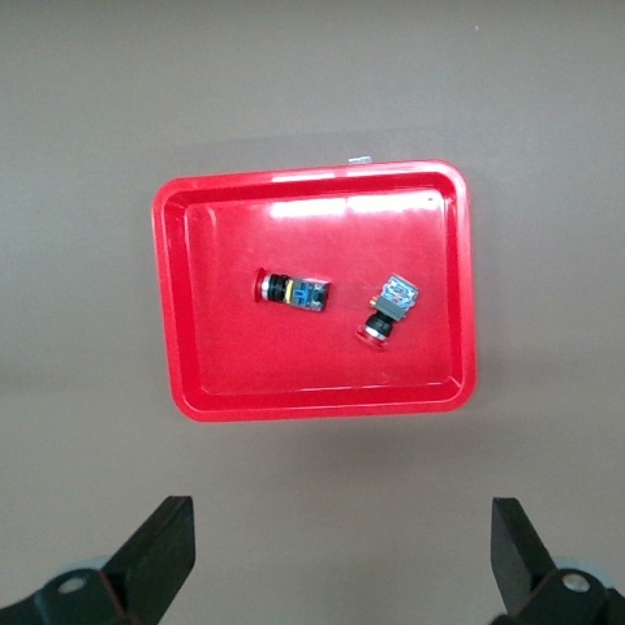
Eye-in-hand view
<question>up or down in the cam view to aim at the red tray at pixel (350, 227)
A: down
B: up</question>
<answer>B</answer>
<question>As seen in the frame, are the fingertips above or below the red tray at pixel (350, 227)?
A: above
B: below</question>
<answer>B</answer>
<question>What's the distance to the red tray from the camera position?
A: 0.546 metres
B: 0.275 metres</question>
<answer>A</answer>
